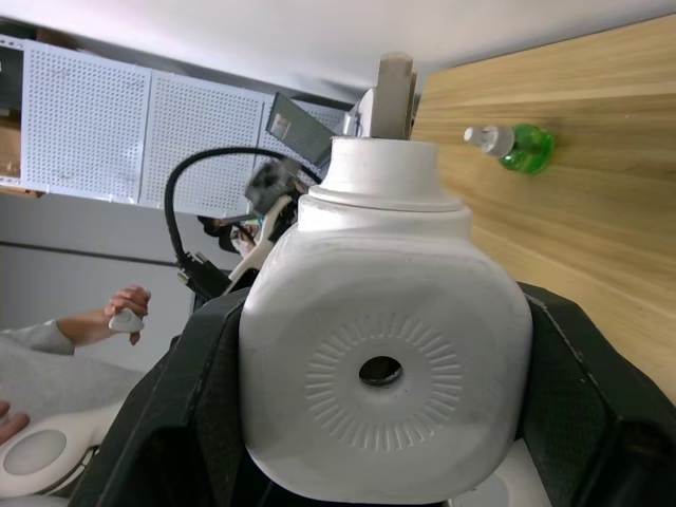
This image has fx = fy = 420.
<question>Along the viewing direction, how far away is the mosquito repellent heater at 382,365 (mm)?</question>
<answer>80 mm</answer>
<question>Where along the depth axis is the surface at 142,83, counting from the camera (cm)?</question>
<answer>134.3 cm</answer>
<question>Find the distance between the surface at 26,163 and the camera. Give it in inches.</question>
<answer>52.6 in</answer>
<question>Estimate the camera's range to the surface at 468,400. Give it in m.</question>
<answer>0.077 m</answer>
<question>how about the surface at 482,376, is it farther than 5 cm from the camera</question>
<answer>Yes</answer>
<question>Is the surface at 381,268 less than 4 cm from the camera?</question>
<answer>No</answer>
